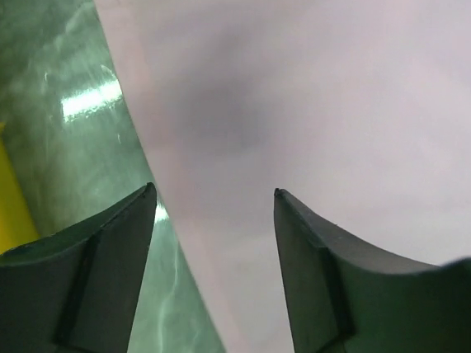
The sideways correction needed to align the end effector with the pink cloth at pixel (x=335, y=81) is 78 millimeters right.
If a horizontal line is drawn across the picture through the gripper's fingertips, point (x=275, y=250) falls below it.
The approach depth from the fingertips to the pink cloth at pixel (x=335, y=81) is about 96 millimeters.
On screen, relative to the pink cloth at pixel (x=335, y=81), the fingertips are lower.
